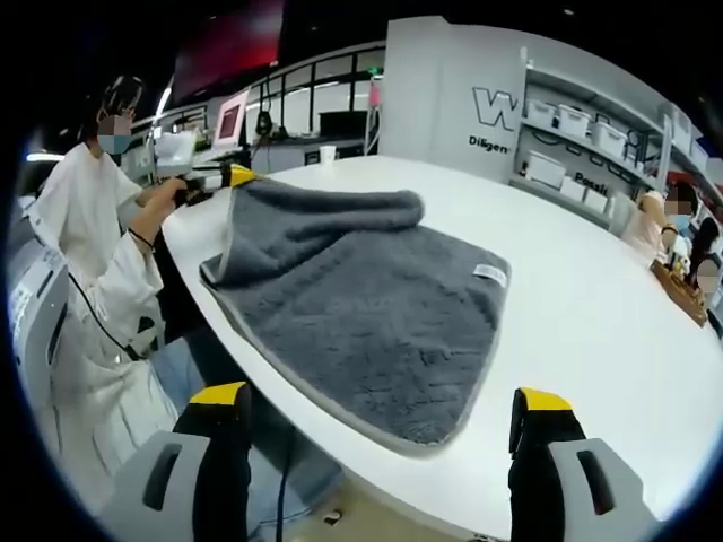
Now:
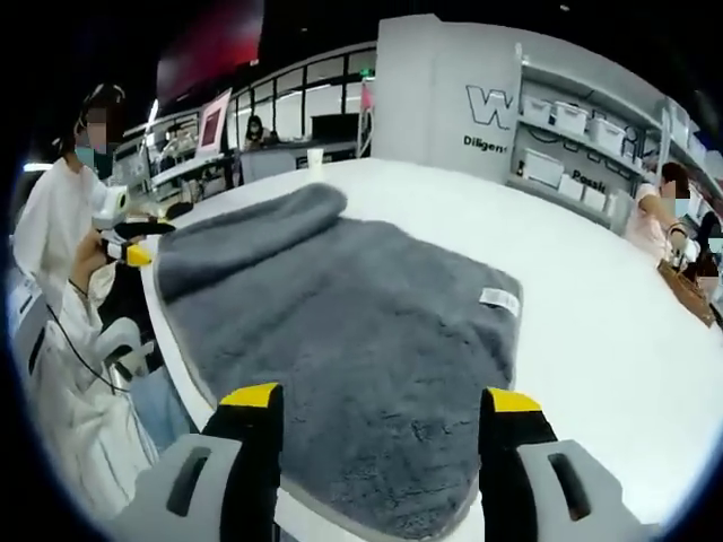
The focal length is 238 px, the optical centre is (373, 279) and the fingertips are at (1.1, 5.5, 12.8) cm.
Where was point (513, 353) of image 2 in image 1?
[500, 311]
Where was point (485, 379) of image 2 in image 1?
[476, 327]
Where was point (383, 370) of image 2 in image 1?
[397, 315]
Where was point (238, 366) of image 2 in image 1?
[278, 314]
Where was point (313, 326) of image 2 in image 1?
[340, 285]
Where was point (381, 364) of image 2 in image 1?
[395, 310]
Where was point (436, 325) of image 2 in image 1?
[437, 287]
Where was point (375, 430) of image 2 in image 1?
[391, 355]
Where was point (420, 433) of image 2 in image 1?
[425, 357]
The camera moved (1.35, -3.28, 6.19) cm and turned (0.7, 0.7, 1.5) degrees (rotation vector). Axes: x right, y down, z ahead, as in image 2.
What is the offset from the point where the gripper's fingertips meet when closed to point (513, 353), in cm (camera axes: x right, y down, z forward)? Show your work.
Same point in image 1: (500, 311)
Lens distortion: too large to triangulate
Depth by eye ≈ 18.6 cm
Right of the camera ≈ 13.0 cm
Down from the camera ≈ 6.8 cm
Offset = (right, down, depth) - fingertips = (13.0, 6.8, 18.6) - (1.1, 5.5, 12.8) = (11.9, 1.3, 5.8) cm
Is that point where the fingertips would close? no
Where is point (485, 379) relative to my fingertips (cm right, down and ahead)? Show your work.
Same point in image 1: (476, 327)
Lens distortion: too large to triangulate
Depth by eye ≈ 16.6 cm
Right of the camera ≈ 9.0 cm
Down from the camera ≈ 8.1 cm
Offset = (right, down, depth) - fingertips = (9.0, 8.1, 16.6) - (1.1, 5.5, 12.8) = (7.9, 2.6, 3.8) cm
Is that point where the fingertips would close? no
